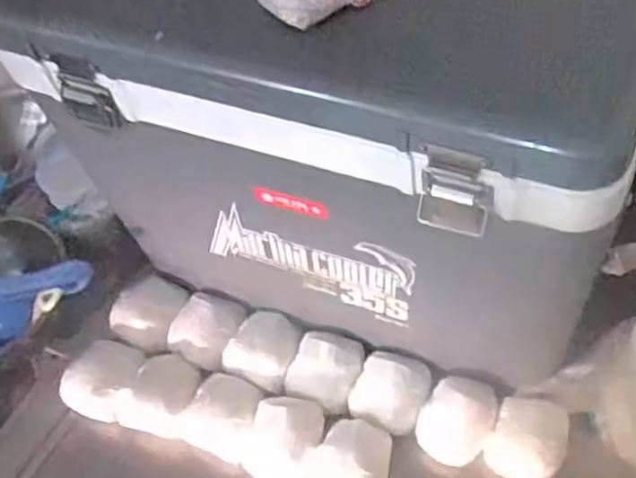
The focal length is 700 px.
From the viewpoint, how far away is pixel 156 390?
0.710 m

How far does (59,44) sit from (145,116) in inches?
2.87

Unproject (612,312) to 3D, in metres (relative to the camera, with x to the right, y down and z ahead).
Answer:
(0.273, 0.068, 0.618)

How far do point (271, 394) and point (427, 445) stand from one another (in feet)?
0.550

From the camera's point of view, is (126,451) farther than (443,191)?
Yes

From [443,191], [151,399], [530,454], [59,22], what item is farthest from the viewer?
[151,399]

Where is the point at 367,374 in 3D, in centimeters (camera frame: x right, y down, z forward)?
(5.1, 13.7, 69.7)

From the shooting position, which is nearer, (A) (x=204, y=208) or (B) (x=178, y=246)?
(A) (x=204, y=208)

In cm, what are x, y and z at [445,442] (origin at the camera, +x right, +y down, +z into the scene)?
(12.3, 19.7, 65.6)

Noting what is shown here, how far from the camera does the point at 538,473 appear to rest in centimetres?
61.8

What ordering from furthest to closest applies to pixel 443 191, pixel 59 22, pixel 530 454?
pixel 530 454, pixel 59 22, pixel 443 191

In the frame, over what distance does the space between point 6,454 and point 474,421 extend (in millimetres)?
477

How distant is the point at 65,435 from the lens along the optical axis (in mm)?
753

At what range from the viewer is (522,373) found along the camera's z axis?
63.8cm

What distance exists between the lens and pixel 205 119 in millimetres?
555

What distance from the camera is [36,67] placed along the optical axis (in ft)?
1.816

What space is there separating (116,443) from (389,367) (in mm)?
303

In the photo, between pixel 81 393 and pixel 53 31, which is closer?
pixel 53 31

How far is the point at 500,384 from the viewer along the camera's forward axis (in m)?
0.654

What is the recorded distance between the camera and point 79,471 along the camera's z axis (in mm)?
737

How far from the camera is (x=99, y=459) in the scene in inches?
29.25

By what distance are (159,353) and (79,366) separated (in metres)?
0.078

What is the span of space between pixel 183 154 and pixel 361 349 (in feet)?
0.911
